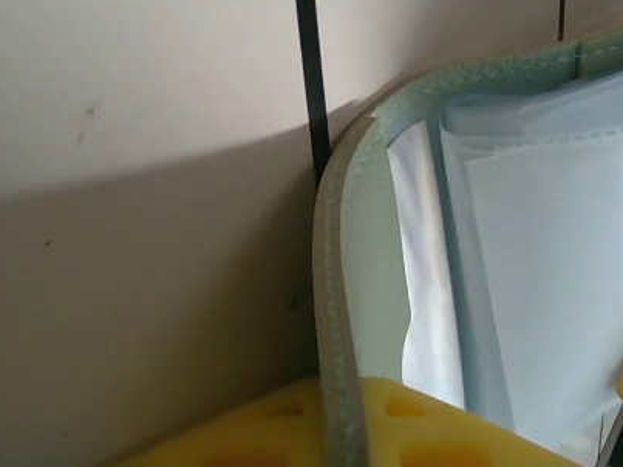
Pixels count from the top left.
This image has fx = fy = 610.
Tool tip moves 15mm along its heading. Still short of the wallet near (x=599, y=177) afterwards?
yes
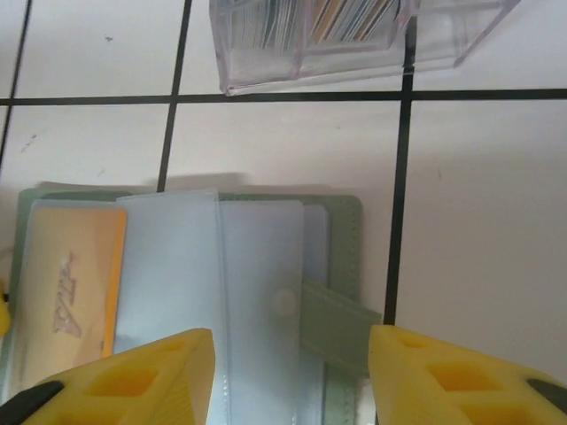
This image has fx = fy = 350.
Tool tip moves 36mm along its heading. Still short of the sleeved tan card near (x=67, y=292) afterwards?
yes
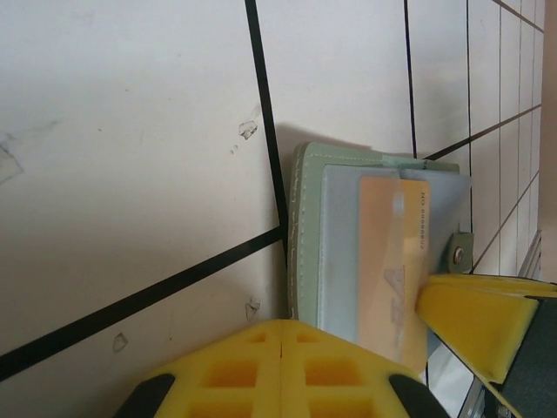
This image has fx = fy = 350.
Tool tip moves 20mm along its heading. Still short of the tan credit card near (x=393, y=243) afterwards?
yes
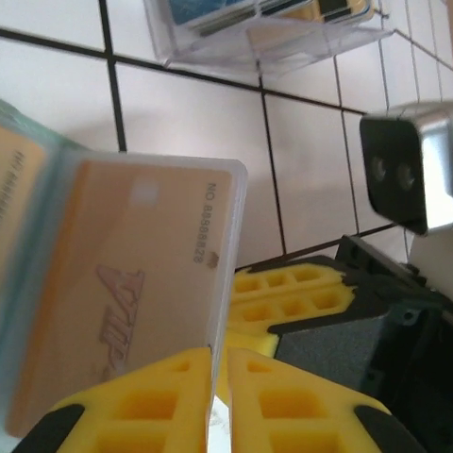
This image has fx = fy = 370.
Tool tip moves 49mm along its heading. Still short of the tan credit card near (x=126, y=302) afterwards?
no
